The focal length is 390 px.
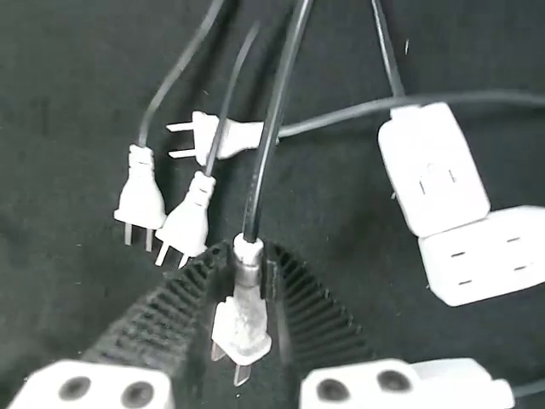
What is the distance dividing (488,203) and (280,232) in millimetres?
90

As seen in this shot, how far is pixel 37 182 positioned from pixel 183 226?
9.8 centimetres

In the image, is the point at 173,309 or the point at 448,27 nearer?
the point at 173,309

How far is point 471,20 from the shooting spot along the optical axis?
0.544 ft

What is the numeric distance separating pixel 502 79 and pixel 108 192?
19.6 cm

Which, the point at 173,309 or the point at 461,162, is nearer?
the point at 173,309

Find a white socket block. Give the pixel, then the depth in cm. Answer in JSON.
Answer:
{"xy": [433, 178], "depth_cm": 15.7}

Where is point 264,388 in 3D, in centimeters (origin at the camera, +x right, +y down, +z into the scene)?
(-0.2, 9.7, 19.9)

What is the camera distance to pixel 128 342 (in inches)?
3.41

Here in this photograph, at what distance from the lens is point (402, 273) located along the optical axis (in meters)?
0.18

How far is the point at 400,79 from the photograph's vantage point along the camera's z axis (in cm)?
17.2

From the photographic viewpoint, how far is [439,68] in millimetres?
169

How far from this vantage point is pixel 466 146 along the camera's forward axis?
0.16 meters

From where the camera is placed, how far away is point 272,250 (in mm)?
124

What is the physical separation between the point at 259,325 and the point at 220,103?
10.9cm

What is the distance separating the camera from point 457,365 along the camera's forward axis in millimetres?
170

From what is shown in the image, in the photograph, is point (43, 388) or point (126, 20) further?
point (126, 20)

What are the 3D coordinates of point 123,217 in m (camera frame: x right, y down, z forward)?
(-0.073, 0.009, 0.197)

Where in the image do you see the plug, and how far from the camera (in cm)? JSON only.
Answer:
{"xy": [243, 322], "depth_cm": 13.4}
